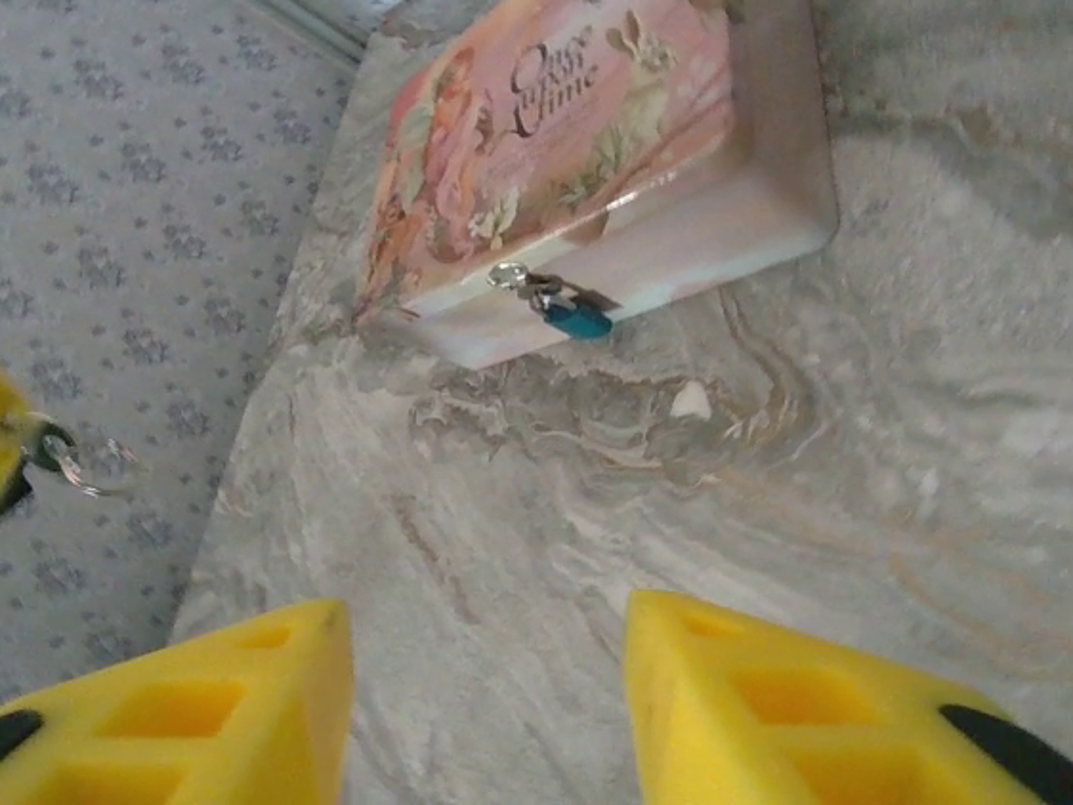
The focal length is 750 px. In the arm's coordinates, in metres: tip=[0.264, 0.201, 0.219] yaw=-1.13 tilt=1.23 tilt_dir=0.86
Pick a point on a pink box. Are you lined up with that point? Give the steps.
Pink box: at (611, 119)
Where the gripper would land, going straight down: (1046, 739)
Offset right in the picture ≈ -0.043 m
Offset up in the picture ≈ 0.227 m
Picture right, in the arm's axes = (cos(yaw), sin(yaw)) = (cos(-1.13), sin(-1.13)) = (0.427, -0.904)
Picture up, in the arm's axes = (-sin(yaw), cos(yaw)) = (0.904, 0.427)
Move = offset right × picture right + offset up × picture up = -0.043 × (0.427, -0.904) + 0.227 × (0.904, 0.427) = (0.187, 0.136) m
Target = tip + move = (0.264, 0.201) + (0.187, 0.136) = (0.451, 0.337) m
Distance to move = √(0.187² + 0.136²) = 0.231 m
Lined up (within 0.02 m)? 0.231 ≥ 0.02, so no
